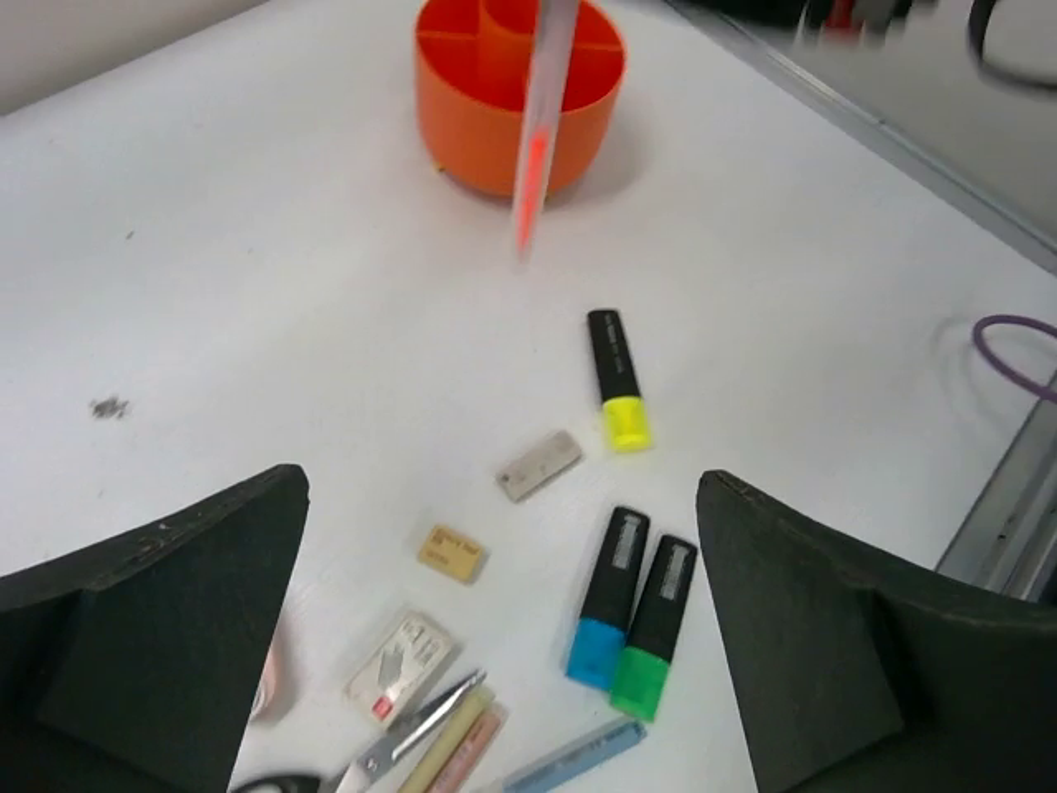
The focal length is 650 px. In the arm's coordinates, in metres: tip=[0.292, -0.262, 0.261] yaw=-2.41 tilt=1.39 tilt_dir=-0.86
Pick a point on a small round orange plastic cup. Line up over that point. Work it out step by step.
Small round orange plastic cup: at (474, 146)
Spot straight below the gripper: (453, 642)
Gap right in the picture ≈ -0.006 m (measured in the arm's xy plane; from this camera angle, the point appears right of the landing spot)
Gap up in the picture ≈ 0.324 m
Picture right, in the arm's axes = (cos(yaw), sin(yaw)) = (cos(-2.41), sin(-2.41)) = (-0.744, -0.668)
Picture up, in the arm's axes = (-sin(yaw), cos(yaw)) = (0.668, -0.744)
Move = gap right * picture right + gap up * picture up = -0.006 * (-0.744, -0.668) + 0.324 * (0.668, -0.744) = (0.221, -0.237) m
New position = tip + move = (0.292, -0.262) + (0.221, -0.237) = (0.513, -0.499) m
Length of the move = sqrt(0.221^2 + (-0.237)^2) = 0.324 m
Lined up before the move (within 0.02 m)? 0.324 >= 0.02, so no
